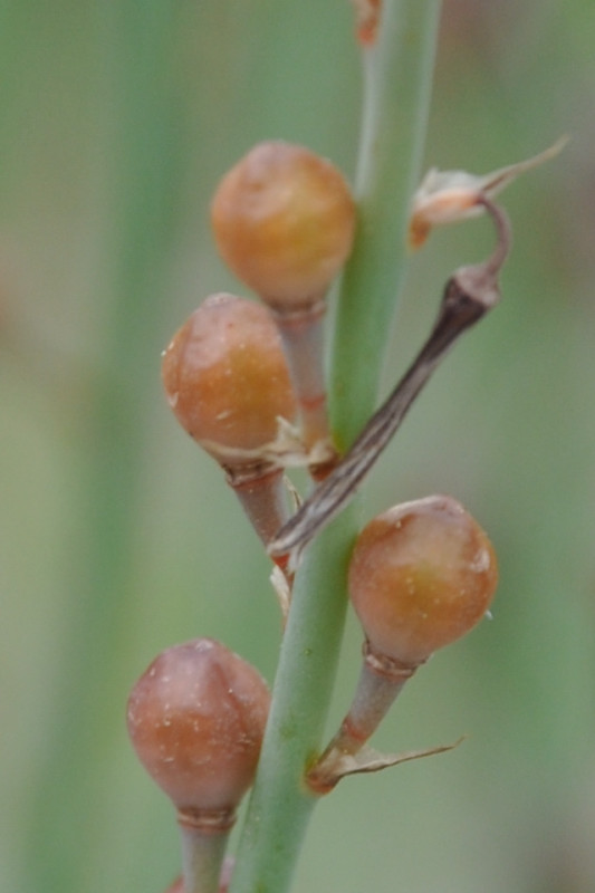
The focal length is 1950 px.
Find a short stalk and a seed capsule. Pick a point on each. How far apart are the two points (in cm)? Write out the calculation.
Short stalk: pixel (307, 370), depth ≈ 8.1 cm
Seed capsule: pixel (233, 399), depth ≈ 8.8 cm
Offset across the image ≈ 0.3 cm
Depth offset = 8.8 - 8.1 = 0.7 cm
Straight-line distance = √(offset across the image² + depth offset²) = √(0.3² + 0.7²) = 0.8 cm
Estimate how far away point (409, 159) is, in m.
0.080
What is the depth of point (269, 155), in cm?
7.7
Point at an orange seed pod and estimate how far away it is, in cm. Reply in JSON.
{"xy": [199, 726], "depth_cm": 9.2}
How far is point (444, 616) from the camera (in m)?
0.085
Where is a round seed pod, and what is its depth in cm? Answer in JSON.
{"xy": [420, 578], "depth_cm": 8.5}
